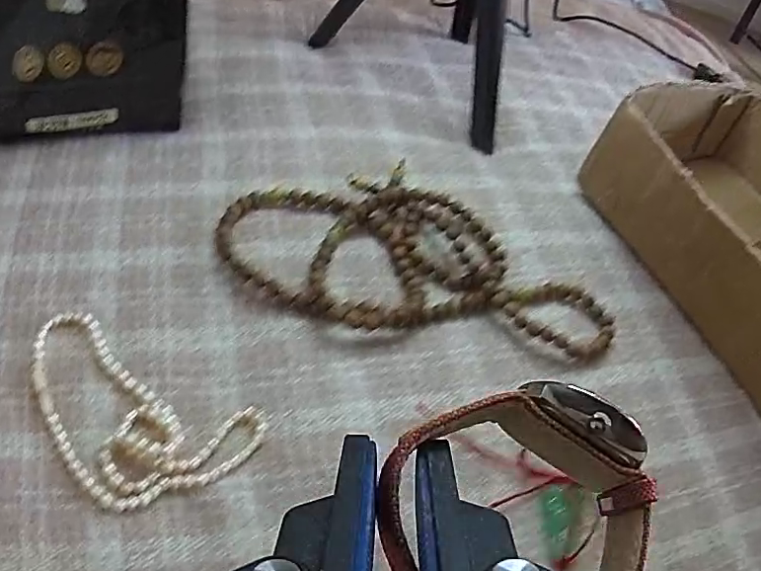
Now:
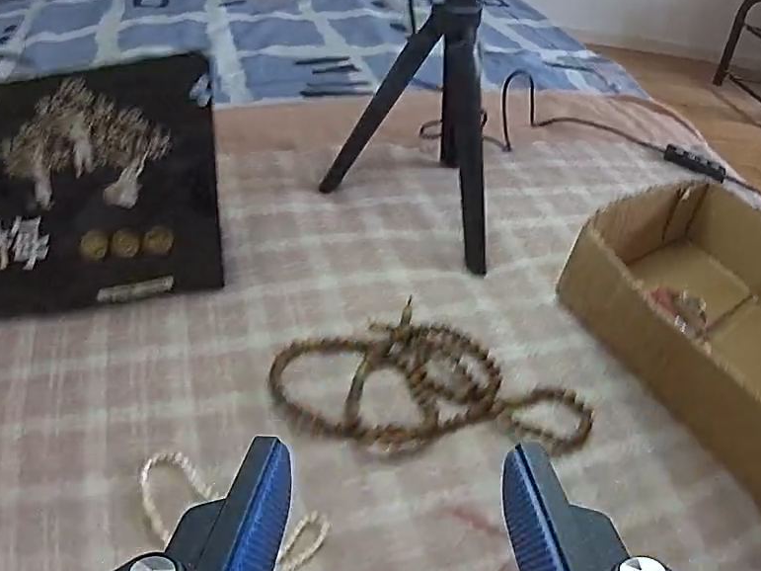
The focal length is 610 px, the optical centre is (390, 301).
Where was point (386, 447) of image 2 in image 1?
[354, 330]
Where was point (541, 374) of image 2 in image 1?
[554, 269]
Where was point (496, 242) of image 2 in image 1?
[509, 120]
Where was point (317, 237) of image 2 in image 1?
[299, 85]
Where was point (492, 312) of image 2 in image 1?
[499, 191]
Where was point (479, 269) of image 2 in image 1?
[486, 146]
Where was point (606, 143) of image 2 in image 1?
[633, 49]
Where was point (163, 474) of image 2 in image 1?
[64, 340]
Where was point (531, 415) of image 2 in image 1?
[540, 315]
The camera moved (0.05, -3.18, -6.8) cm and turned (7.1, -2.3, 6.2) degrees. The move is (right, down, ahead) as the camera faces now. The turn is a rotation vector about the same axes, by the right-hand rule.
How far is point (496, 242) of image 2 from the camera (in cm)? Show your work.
In image 1: (509, 120)
Lens distortion: too large to triangulate
Estimated depth ≈ 43.3 cm
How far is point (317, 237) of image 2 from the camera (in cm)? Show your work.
In image 1: (299, 85)
Lens distortion: too large to triangulate
Estimated depth ≈ 41.2 cm
